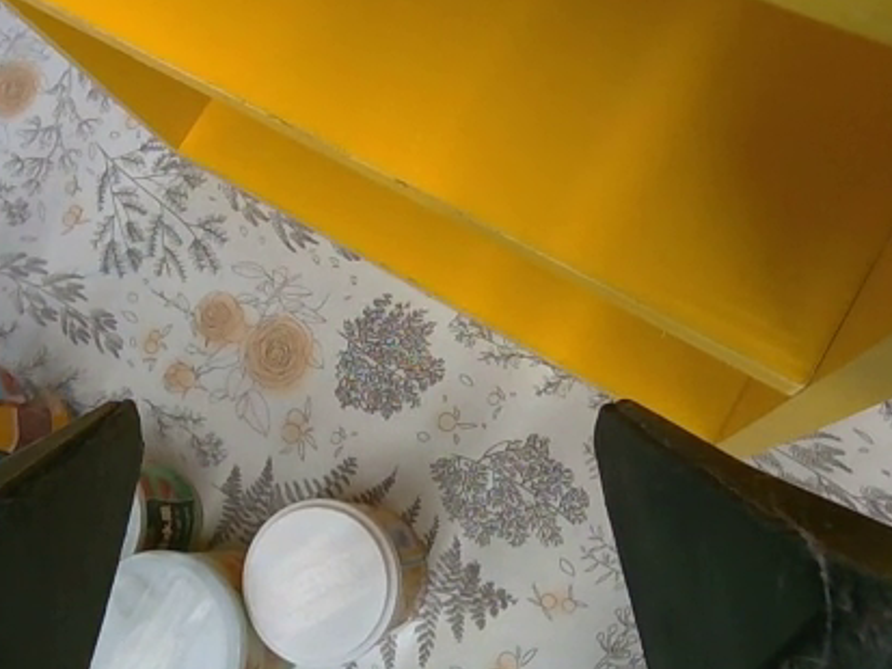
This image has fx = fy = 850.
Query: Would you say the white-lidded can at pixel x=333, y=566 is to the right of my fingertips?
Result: No
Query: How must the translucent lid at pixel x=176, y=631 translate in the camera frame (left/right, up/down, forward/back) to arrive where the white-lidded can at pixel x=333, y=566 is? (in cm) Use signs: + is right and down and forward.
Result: [6, -3, 0]
